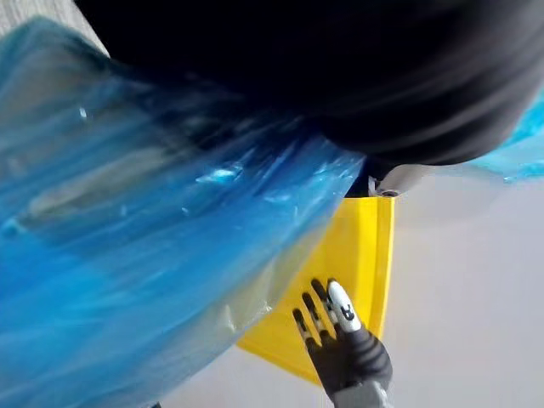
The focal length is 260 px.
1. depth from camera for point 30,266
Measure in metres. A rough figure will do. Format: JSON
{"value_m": 0.09}
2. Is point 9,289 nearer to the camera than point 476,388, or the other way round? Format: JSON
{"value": "point 9,289"}
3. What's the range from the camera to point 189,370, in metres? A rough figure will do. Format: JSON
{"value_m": 0.10}
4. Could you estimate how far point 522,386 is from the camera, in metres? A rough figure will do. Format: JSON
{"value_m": 0.37}
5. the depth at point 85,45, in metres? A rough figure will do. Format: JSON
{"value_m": 0.10}
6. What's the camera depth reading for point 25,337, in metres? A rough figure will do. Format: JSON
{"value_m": 0.08}
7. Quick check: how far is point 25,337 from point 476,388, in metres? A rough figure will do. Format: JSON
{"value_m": 0.56}
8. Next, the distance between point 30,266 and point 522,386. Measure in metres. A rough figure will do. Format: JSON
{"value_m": 0.58}
